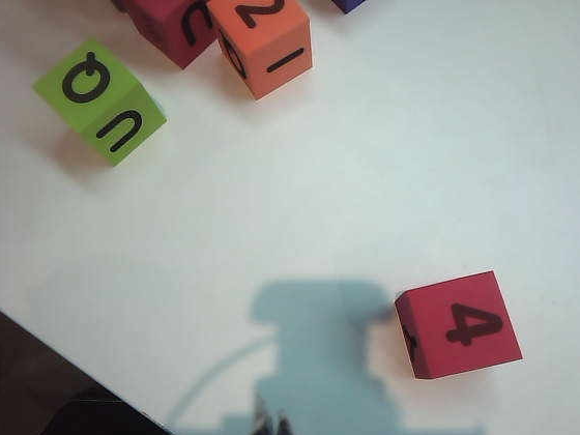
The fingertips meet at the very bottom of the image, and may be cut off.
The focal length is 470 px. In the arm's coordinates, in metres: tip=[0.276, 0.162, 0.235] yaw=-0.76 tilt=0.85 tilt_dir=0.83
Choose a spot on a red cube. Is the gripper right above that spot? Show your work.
Red cube: pixel (458, 330)
Going straight down, the gripper lands at: (313, 405)
Offset right in the picture ≈ 0.080 m
Offset up in the picture ≈ 0.042 m
Picture right, in the arm's axes = (cos(yaw), sin(yaw)) = (cos(-0.76), sin(-0.76)) = (0.725, -0.689)
Picture up, in the arm's axes = (-sin(yaw), cos(yaw)) = (0.689, 0.725)
Move = offset right * picture right + offset up * picture up = 0.080 * (0.725, -0.689) + 0.042 * (0.689, 0.725) = (0.087, -0.025) m
Target = tip + move = (0.276, 0.162) + (0.087, -0.025) = (0.363, 0.137) m
Length of the move = sqrt(0.087^2 + (-0.025)^2) = 0.091 m
Lined up (within 0.02 m)? 0.091 >= 0.02, so no
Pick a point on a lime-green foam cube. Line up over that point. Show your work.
Lime-green foam cube: pixel (94, 92)
Going straight down, the gripper lands at: (313, 405)
Offset right in the picture ≈ -0.140 m
Offset up in the picture ≈ 0.187 m
Picture right, in the arm's axes = (cos(yaw), sin(yaw)) = (cos(-0.76), sin(-0.76)) = (0.725, -0.689)
Picture up, in the arm's axes = (-sin(yaw), cos(yaw)) = (0.689, 0.725)
Move = offset right * picture right + offset up * picture up = -0.140 * (0.725, -0.689) + 0.187 * (0.689, 0.725) = (0.027, 0.232) m
Target = tip + move = (0.276, 0.162) + (0.027, 0.232) = (0.303, 0.394) m
Length of the move = sqrt(0.027^2 + 0.232^2) = 0.234 m
Lined up to begin with (within 0.02 m)? 0.234 >= 0.02, so no
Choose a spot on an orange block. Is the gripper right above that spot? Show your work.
Orange block: pixel (264, 38)
Going straight down, the gripper lands at: (313, 405)
Offset right in the picture ≈ -0.034 m
Offset up in the picture ≈ 0.226 m
Picture right, in the arm's axes = (cos(yaw), sin(yaw)) = (cos(-0.76), sin(-0.76)) = (0.725, -0.689)
Picture up, in the arm's axes = (-sin(yaw), cos(yaw)) = (0.689, 0.725)
Move = offset right * picture right + offset up * picture up = -0.034 * (0.725, -0.689) + 0.226 * (0.689, 0.725) = (0.131, 0.187) m
Target = tip + move = (0.276, 0.162) + (0.131, 0.187) = (0.407, 0.349) m
Length of the move = sqrt(0.131^2 + 0.187^2) = 0.228 m
Lined up (within 0.02 m)? 0.228 >= 0.02, so no
